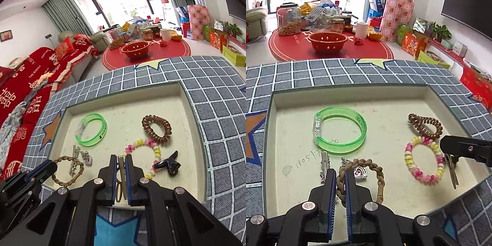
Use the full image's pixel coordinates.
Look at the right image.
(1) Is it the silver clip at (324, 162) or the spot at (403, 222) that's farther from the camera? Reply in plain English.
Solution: My answer is the silver clip at (324, 162).
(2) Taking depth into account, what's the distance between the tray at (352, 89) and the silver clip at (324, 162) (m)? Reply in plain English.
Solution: Best guess: 0.132 m.
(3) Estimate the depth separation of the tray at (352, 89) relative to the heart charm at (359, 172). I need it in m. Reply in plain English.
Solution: About 0.079 m.
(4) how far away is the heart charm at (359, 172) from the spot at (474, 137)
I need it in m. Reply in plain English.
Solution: Looks like 0.253 m.
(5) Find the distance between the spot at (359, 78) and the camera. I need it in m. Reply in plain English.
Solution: 0.345 m from the camera.
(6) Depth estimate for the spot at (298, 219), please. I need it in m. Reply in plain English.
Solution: Depth: 0.060 m.
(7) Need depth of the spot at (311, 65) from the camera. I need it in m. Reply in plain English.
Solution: 0.357 m or so.
